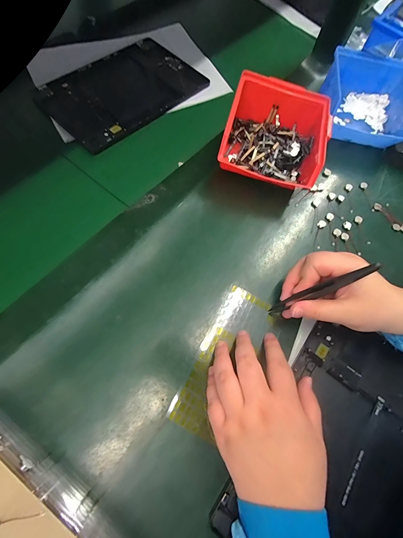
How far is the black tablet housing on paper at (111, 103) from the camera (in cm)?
40.0
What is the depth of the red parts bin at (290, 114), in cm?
33.8
